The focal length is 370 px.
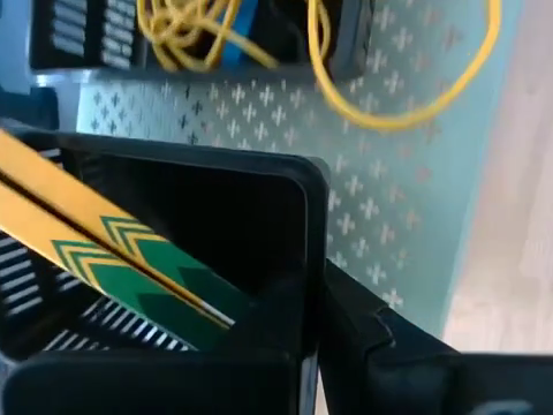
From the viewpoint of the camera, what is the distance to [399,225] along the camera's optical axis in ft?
0.461

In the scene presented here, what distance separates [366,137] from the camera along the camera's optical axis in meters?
0.146

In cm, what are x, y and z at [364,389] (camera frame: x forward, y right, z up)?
(6.0, 1.4, -2.9)

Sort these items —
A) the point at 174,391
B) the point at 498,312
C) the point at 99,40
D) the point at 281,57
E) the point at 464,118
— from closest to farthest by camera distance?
the point at 174,391
the point at 464,118
the point at 281,57
the point at 99,40
the point at 498,312

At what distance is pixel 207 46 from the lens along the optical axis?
0.188 meters

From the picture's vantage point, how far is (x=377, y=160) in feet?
0.473

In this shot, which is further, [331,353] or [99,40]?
[99,40]

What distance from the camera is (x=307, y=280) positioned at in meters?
0.088

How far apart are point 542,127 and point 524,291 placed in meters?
0.108

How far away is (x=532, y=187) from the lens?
0.806 ft

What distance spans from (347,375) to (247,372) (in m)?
0.040

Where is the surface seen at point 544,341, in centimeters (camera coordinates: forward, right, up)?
(24.3, 17.5, -8.8)

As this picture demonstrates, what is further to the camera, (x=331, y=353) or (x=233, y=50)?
(x=233, y=50)

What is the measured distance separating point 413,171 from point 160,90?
0.139 meters

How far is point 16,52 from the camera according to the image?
2.100m

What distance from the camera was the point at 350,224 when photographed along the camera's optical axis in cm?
15.0
